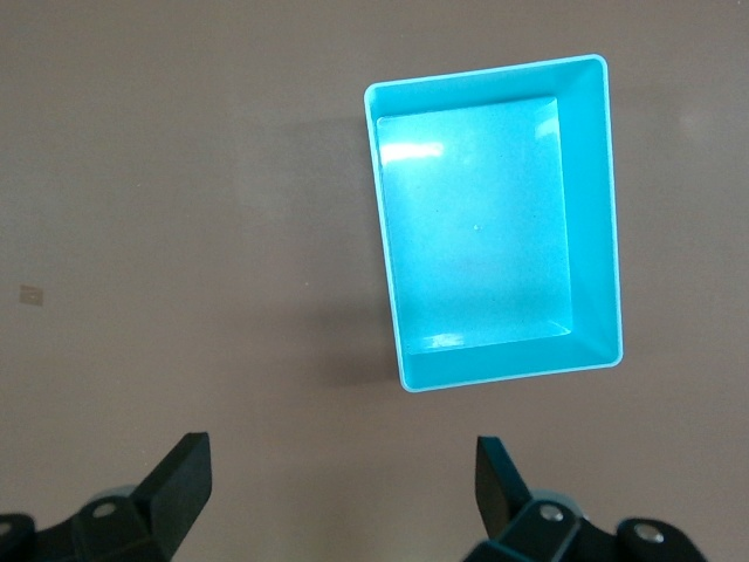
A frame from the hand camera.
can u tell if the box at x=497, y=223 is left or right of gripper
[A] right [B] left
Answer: A
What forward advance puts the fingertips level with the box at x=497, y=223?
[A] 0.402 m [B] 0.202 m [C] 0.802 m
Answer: A
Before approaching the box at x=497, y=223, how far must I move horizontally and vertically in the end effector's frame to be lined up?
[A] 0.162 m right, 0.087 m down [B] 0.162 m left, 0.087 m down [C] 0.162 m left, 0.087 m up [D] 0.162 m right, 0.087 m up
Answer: D
